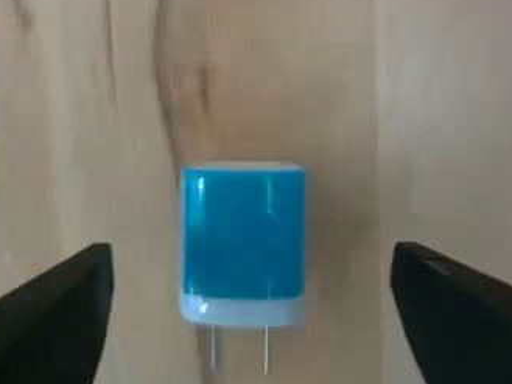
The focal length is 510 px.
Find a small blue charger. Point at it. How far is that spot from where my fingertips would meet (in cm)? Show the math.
Where the fingertips would meet: at (256, 262), depth ≈ 11.0 cm
Small blue charger: at (241, 243), depth ≈ 10.5 cm
Ahead = object depth - fingertip depth = 10.5 - 11.0 = -0.5 cm
Right of the fingertips ≈ -0.4 cm
Down from the fingertips ≈ -0.5 cm
Straight-line distance = √(ahead² + right² + down²) = √((-0.5)² + (-0.4)² + (-0.5)²) = 0.8 cm
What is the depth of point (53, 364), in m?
0.074
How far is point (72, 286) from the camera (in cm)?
8.1
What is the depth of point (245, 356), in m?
0.139
